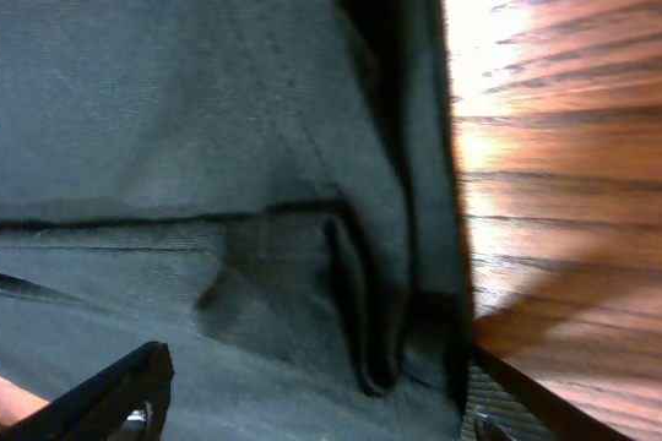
the black garment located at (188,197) horizontal side vs hand	left
the black garment offset from the gripper tips along pointing direction	3 centimetres
